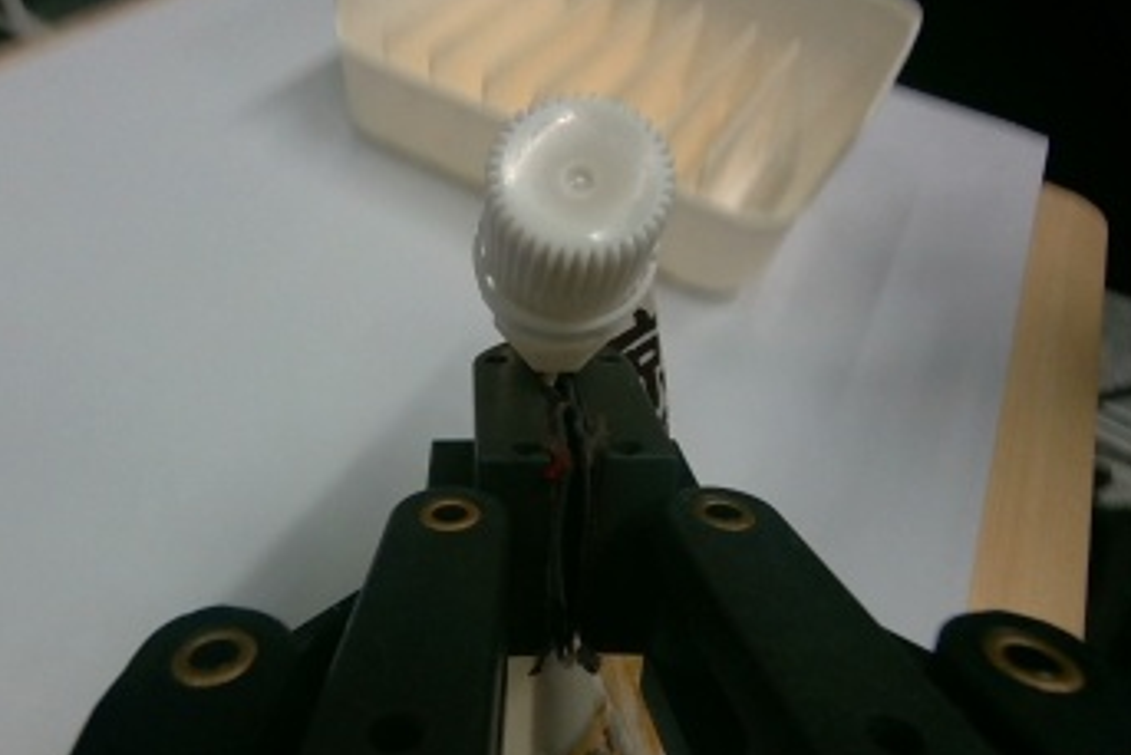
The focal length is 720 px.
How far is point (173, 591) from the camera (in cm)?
21.2
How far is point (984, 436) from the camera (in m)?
0.28
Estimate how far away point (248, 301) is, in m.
0.29
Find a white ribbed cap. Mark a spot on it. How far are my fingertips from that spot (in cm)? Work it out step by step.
Where the fingertips would meet: at (539, 427), depth ≈ 11.4 cm
White ribbed cap: at (581, 176), depth ≈ 8.7 cm
Ahead = object depth − fingertip depth = 8.7 − 11.4 = -2.7 cm
Right of the fingertips ≈ 0.3 cm
Down from the fingertips ≈ -3.2 cm
Total distance = √(ahead² + right² + down²) = √((-2.7)² + 0.3² + (-3.2)²) = 4.2 cm
